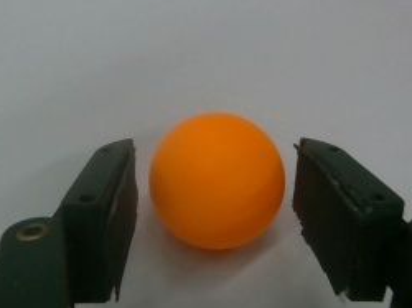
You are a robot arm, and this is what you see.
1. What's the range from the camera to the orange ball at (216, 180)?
9.2 cm
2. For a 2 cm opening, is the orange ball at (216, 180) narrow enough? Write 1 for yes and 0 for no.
0
